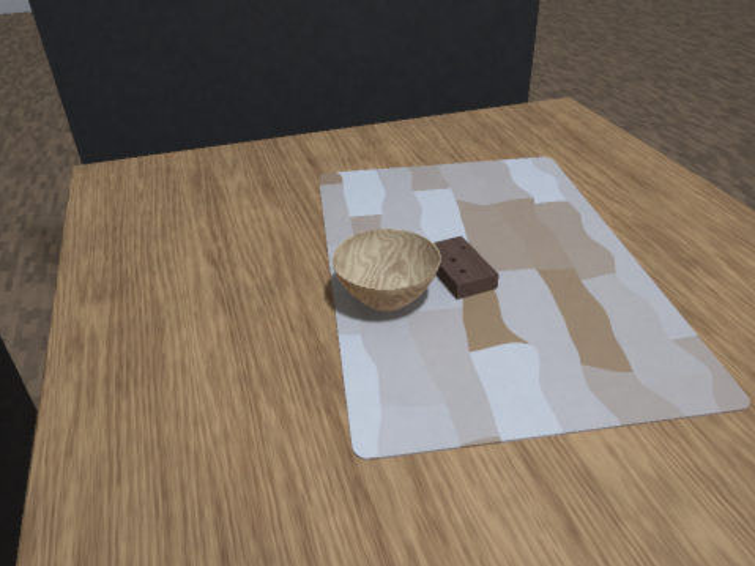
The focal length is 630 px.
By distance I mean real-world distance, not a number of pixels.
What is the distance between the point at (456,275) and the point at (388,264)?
63 mm

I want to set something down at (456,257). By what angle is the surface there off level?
0 deg

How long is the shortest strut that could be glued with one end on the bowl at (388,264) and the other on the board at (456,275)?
18 mm

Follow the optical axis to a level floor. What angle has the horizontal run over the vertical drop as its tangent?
54 deg

